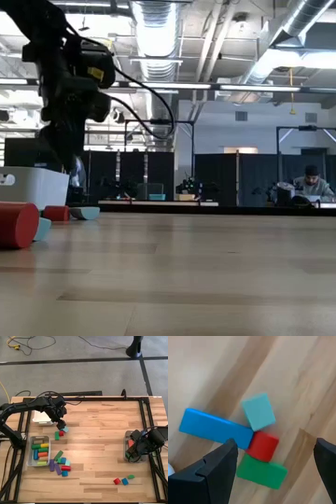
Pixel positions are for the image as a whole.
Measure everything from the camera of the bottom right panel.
**For a two-finger grasp, how wide is the teal cube located at x=259, y=412? Reply in plain English.**
Looks like 3.1 cm.

**Need depth of the green block located at x=261, y=471 from the camera. Reply in plain English.**
About 19.0 cm from the camera.

**Checking: how far is the teal cube located at x=259, y=412 from the blue bar located at x=216, y=428? Reply in plain English.**
I get 5.0 cm.

